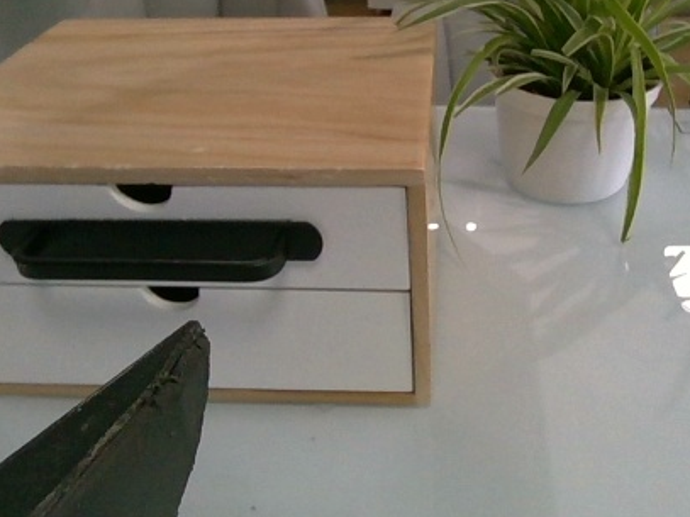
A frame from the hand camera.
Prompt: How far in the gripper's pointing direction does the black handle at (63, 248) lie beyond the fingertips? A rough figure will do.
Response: Roughly 263 mm.

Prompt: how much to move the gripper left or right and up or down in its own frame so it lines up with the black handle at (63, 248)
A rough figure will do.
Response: Left 233 mm, then down 160 mm.

